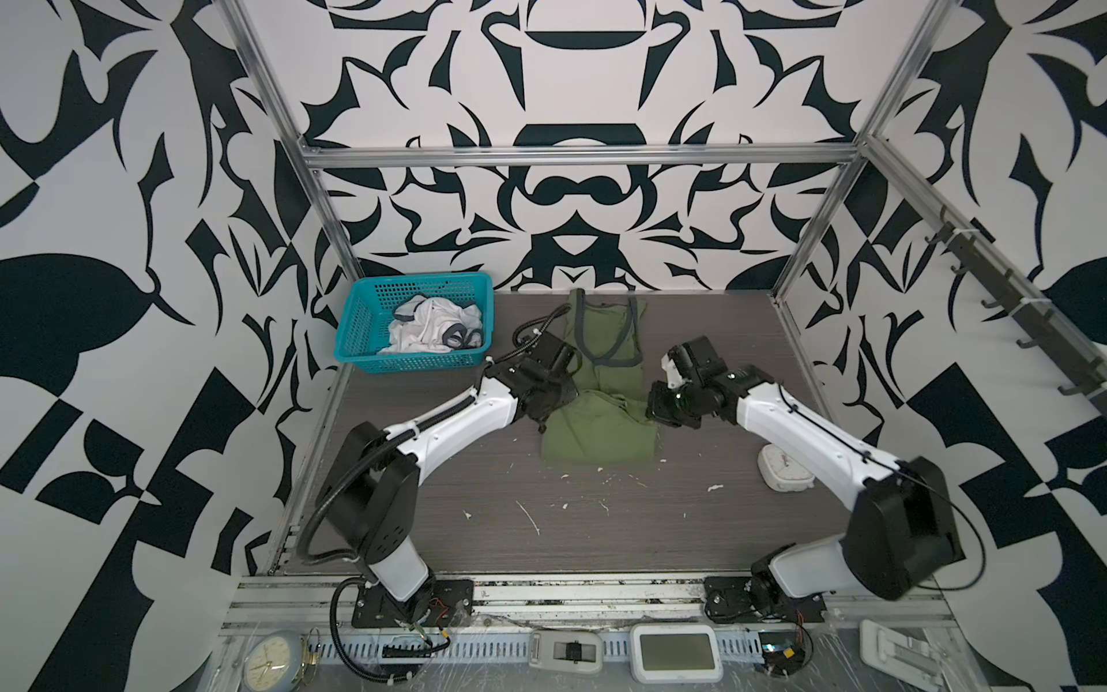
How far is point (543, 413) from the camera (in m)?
0.793
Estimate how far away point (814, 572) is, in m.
0.570
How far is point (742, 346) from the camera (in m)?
1.117
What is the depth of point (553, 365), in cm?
69.0
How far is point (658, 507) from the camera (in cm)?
86.2
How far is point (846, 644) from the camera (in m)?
0.712
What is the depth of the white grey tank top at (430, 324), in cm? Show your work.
Real span ≈ 13.8 cm
Endpoints: (430, 294), (430, 354)
Span in the image = 354 − 294 = 60 px
Focal length ≈ 440 px
Distance from the camera = focal length × real span ÷ span in the image = 440 × 13.8 ÷ 60 = 101.2 cm
